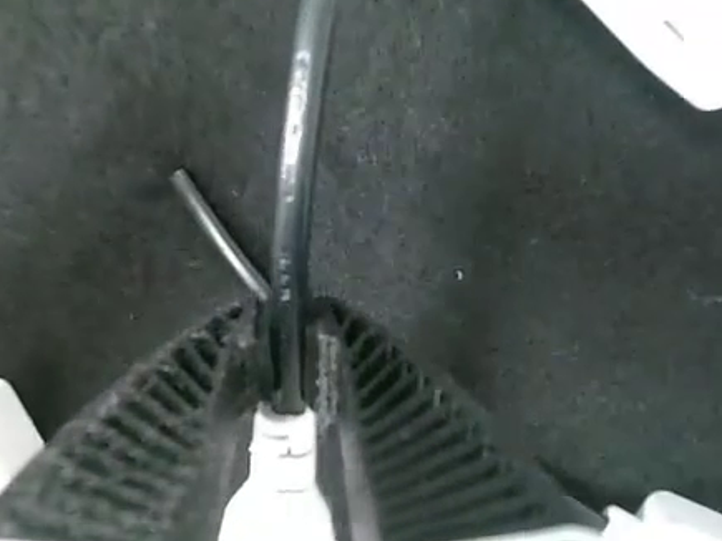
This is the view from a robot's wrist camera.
pixel x=198, y=175 vs pixel x=294, y=354 farther: pixel x=198, y=175
camera range to pixel x=319, y=238: 6.8 inches
pixel x=437, y=319 depth: 6.9 inches
